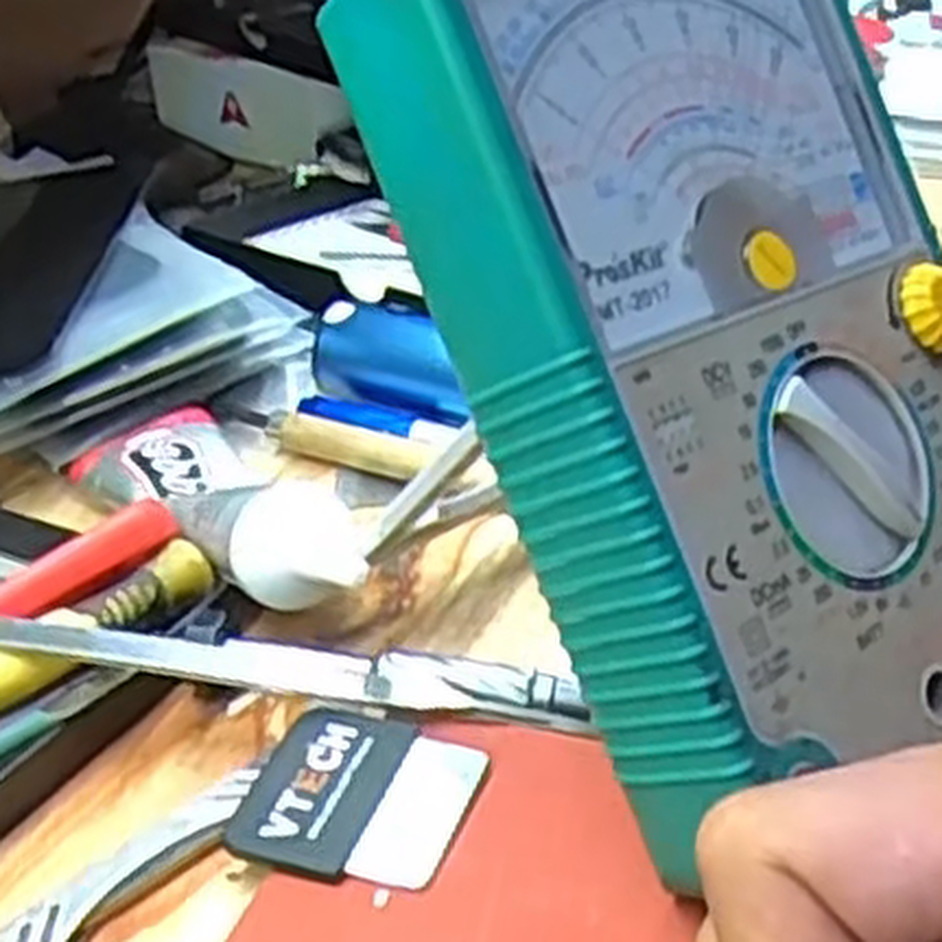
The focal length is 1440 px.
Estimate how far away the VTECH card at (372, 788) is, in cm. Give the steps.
Edge pixels: (260, 765), (456, 838)
Actual size ≈ 4.0 cm
Size in pixels = √((456 − 260)² + (838 − 765)²) = 209 px
Depth = focal length × actual size ÷ size in pixels = 1440 × 4.0 ÷ 209 = 27.6 cm
